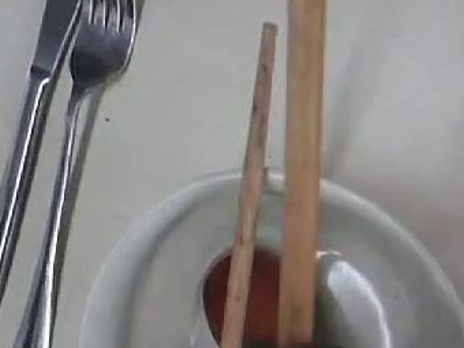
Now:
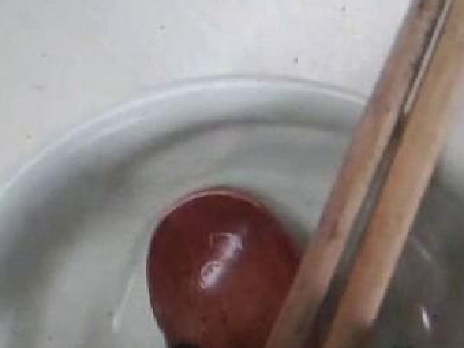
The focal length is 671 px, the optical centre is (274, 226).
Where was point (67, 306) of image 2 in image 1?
[159, 343]
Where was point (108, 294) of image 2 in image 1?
[186, 332]
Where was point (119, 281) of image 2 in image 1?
[191, 323]
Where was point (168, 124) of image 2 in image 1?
[180, 211]
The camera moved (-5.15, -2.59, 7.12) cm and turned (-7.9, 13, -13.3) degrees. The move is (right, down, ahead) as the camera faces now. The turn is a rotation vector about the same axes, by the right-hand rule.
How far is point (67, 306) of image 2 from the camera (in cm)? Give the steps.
In image 1: (159, 343)
Lens distortion: small
Without the rotation = (159, 343) rotated by (7.9, -13, 13.3) degrees = (-18, 205)
Disparity in y = 205 - 306 = -101 px
Pixels from centre = 205 - 226 = -21 px
Depth = (focal length * move down - pixels from centre * move ahead) / disparity = (671 * (-2.59) - (-21) * 7.12) / (-101) = (-1737.89 - (-149.52)) / (-101) = -1588.37 / (-101) = 15.7 cm
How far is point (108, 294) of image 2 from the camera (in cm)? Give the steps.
In image 1: (186, 332)
Lens distortion: small
Without the rotation = (186, 332) rotated by (7.9, -13, 13.3) degrees = (14, 200)
Disparity in x = 14 - 108 = -94 px
Pixels from centre = 14 - 274 = -260 px
Depth = (focal length * move right - pixels from centre * move ahead) / disparity = (671 * (-5.15) - (-260) * 7.12) / (-94) = (-3455.65 - (-1851.2)) / (-94) = -1604.45 / (-94) = 17.1 cm
